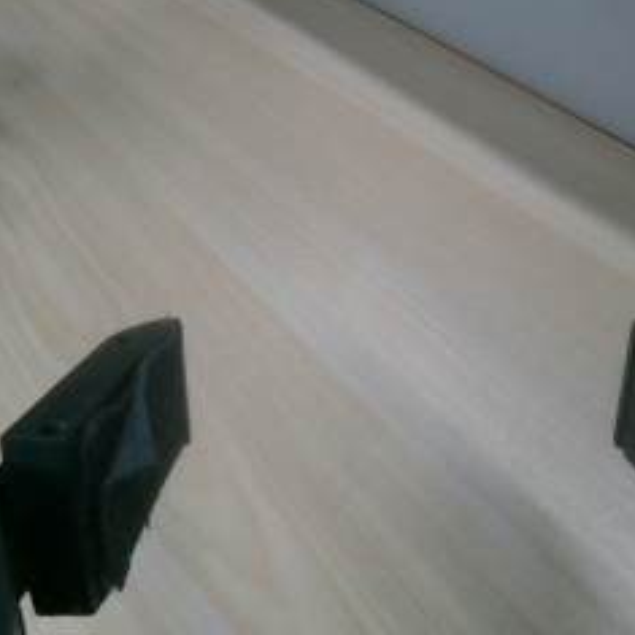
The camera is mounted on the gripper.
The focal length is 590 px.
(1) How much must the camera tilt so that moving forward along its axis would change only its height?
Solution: Approx. 34°
